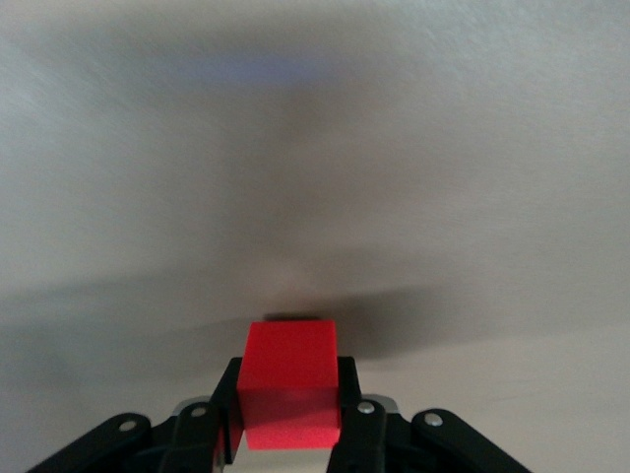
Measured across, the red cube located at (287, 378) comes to 3.5 cm.
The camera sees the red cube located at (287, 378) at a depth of 13.3 cm.
